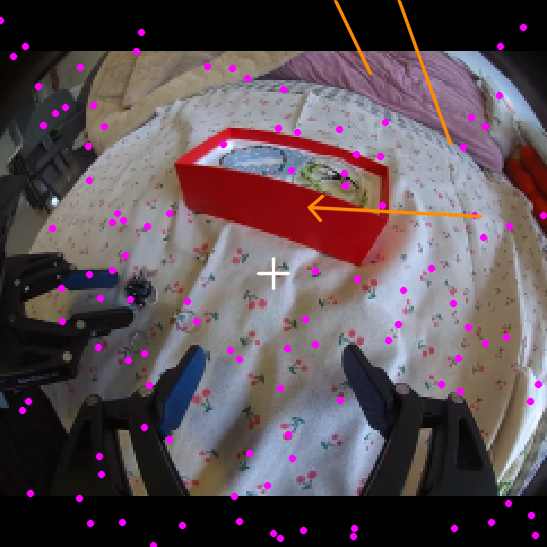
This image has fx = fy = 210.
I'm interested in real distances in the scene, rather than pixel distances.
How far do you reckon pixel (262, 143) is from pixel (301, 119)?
About 162 mm.
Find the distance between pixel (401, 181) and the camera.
About 207 mm.
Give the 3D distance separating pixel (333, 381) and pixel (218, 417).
About 80 mm.
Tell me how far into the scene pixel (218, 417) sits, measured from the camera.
About 119 mm.
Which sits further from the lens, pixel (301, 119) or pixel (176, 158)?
Pixel (301, 119).
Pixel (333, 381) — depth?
About 126 mm.
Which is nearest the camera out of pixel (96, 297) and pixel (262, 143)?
Pixel (96, 297).
